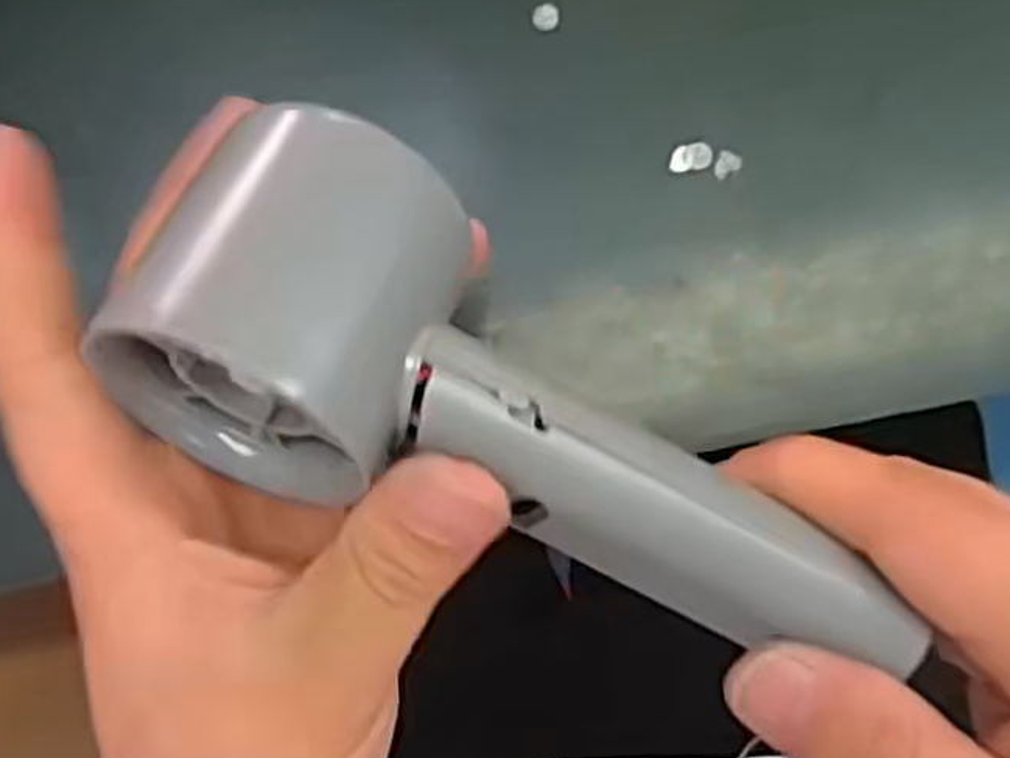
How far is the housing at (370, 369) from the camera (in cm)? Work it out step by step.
Edge pixels: (214, 155), (909, 679)
True size ~ 15.8 cm
Size in pixels = sqrt((909 - 214)**2 + (679 - 155)**2) = 870 px
Focal length ~ 1120 px
Depth = focal length * true size / size in pixels = 1120 * 15.8 / 870 = 20.3 cm
